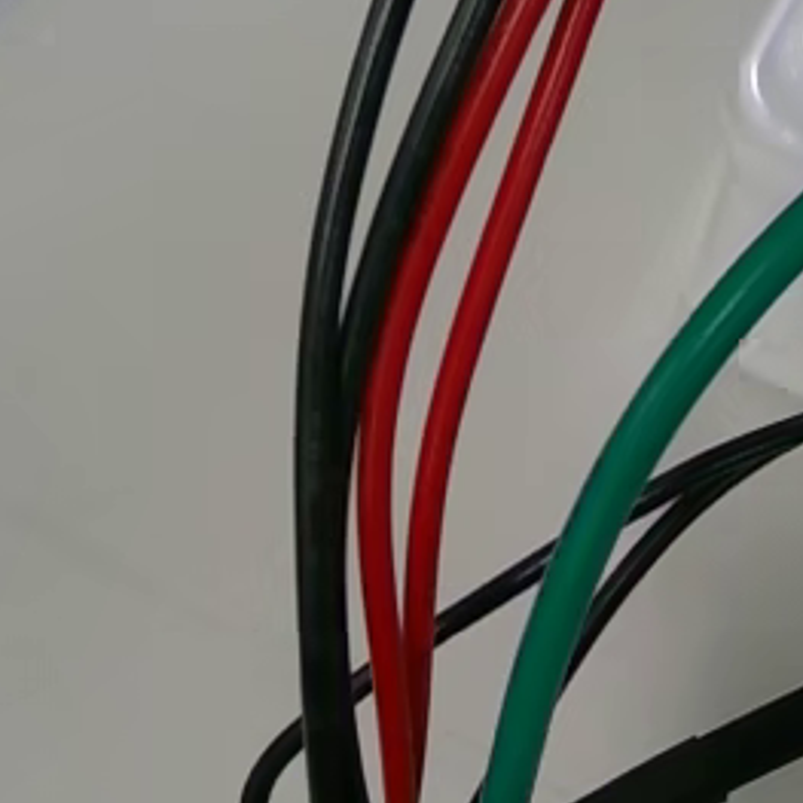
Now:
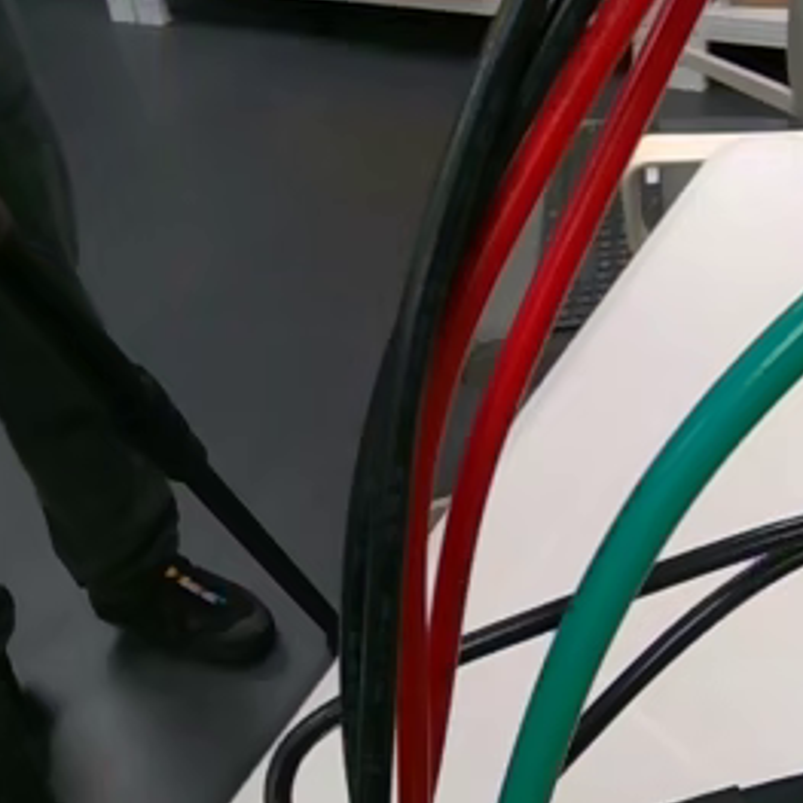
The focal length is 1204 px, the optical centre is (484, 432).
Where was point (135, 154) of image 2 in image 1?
out of view
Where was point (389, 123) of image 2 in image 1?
out of view
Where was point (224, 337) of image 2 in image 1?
out of view
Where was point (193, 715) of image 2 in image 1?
hidden
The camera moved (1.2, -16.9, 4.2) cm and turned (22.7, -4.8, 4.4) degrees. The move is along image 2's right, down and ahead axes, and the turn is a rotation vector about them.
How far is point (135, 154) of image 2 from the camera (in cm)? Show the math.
Match in image 1: out of view, so can't triangulate
Depth ~ 251.0 cm
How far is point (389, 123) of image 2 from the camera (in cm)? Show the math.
Match in image 1: out of view, so can't triangulate
Depth ~ 255.7 cm
